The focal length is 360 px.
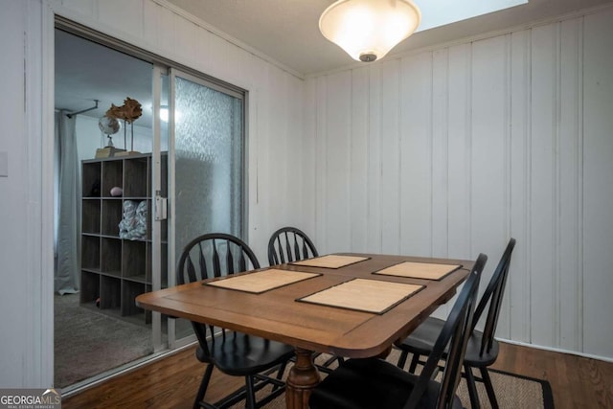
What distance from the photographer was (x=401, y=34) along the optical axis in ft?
5.14

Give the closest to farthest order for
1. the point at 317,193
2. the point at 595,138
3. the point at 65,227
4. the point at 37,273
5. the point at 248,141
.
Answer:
1. the point at 37,273
2. the point at 595,138
3. the point at 248,141
4. the point at 317,193
5. the point at 65,227

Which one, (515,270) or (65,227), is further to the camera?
(65,227)

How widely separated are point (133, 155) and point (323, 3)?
2247mm

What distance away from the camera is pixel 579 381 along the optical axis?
2.06m

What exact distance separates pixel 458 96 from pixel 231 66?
184cm

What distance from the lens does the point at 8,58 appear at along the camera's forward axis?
1.64m

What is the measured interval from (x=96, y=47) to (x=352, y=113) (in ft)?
7.42

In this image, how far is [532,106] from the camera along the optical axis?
2590 millimetres

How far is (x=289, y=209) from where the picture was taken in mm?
3500

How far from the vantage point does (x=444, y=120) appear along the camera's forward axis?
2.91m

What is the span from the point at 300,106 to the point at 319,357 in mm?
2388

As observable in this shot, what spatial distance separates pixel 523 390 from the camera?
1.95 m

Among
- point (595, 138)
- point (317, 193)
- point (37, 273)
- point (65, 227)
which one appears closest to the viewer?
point (37, 273)

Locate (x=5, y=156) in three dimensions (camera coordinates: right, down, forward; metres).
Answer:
(-1.38, -0.22, 1.63)

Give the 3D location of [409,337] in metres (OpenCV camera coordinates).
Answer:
(0.47, 0.61, 1.63)

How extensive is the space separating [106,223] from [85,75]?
151 centimetres

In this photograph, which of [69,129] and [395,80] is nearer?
[395,80]

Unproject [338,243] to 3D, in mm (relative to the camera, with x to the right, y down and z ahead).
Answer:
(311, 380, 3453)

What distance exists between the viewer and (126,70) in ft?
11.3

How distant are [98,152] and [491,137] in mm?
3846

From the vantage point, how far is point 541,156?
256cm

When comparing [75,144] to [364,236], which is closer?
[364,236]
